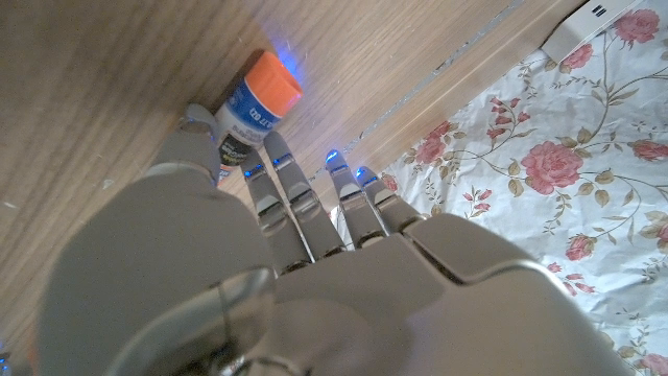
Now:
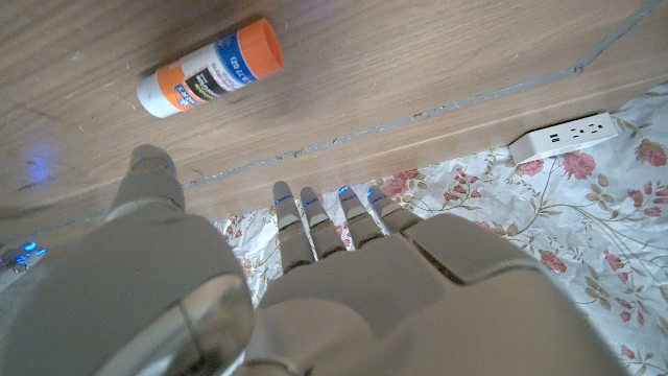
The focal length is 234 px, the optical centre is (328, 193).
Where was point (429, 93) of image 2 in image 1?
[449, 36]
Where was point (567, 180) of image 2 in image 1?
[630, 50]
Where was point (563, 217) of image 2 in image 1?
[641, 94]
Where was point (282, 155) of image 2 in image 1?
[314, 174]
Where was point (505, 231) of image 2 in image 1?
[576, 141]
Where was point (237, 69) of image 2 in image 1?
[259, 119]
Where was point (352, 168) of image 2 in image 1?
[381, 153]
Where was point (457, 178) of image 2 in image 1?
[495, 109]
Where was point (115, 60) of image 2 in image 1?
[141, 168]
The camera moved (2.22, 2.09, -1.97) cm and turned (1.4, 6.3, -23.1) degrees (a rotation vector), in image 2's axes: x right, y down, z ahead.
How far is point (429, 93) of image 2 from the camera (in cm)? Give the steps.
Same point in image 1: (449, 36)
Lens distortion: small, but non-square pixels can throw off triangulation
Depth by eye ≈ 25.6 cm
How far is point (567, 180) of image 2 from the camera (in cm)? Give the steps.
Same point in image 1: (630, 50)
Lens distortion: small, but non-square pixels can throw off triangulation
Depth by eye ≈ 47.8 cm
